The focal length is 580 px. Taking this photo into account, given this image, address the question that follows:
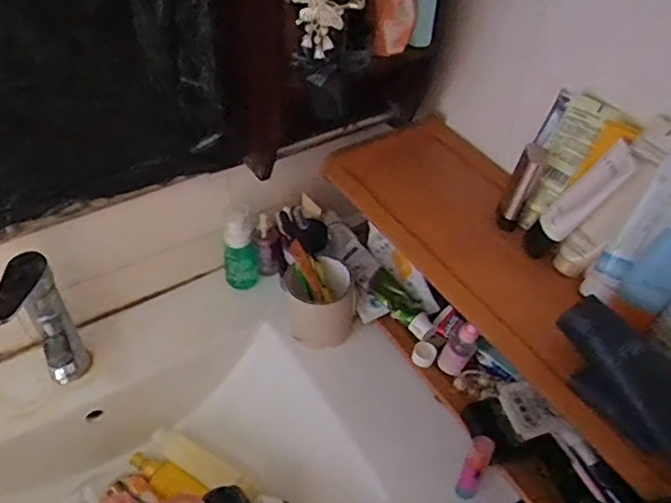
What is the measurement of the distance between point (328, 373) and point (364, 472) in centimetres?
13.0

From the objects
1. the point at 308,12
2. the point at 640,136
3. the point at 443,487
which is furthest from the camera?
the point at 443,487

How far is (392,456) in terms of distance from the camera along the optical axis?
64.8cm

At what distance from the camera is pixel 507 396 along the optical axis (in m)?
0.66

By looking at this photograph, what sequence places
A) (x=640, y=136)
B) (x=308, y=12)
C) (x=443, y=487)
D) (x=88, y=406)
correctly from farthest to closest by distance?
(x=88, y=406)
(x=443, y=487)
(x=640, y=136)
(x=308, y=12)

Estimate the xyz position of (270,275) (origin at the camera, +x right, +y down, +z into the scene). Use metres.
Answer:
(-0.093, 0.034, 0.816)

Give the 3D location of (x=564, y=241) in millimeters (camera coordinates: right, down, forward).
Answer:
(229, -10, 607)

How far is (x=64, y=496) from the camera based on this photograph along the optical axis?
67.1 cm

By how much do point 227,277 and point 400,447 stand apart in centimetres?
32.1

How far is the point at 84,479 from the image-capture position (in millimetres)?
688

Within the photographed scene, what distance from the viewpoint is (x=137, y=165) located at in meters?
0.63

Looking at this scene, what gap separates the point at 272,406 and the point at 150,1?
489 millimetres

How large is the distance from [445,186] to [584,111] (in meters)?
0.17

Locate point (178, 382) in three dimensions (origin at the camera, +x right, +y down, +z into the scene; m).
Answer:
(-0.211, 0.176, 0.763)

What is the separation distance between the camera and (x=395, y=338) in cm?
73.6

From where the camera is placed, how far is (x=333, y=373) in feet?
2.37

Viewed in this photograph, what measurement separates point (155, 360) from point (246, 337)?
4.89 inches

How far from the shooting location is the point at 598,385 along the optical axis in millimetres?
506

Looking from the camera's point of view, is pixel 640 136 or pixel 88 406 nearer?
pixel 640 136

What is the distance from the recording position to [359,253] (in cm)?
78.1

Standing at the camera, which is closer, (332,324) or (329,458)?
(329,458)

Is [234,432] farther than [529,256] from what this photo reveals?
Yes

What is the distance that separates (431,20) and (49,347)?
20.98 inches
